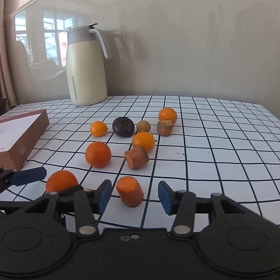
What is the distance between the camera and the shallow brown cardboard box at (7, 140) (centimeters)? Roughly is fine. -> around 33 centimeters
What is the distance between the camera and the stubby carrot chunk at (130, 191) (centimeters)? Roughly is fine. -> around 16 centimeters
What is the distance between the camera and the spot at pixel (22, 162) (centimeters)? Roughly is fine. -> around 24 centimeters
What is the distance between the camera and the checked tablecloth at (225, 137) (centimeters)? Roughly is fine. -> around 29 centimeters
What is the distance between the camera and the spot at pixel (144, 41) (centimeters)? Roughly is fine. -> around 49 centimeters
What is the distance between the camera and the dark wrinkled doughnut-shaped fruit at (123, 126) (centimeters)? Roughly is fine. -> around 30 centimeters
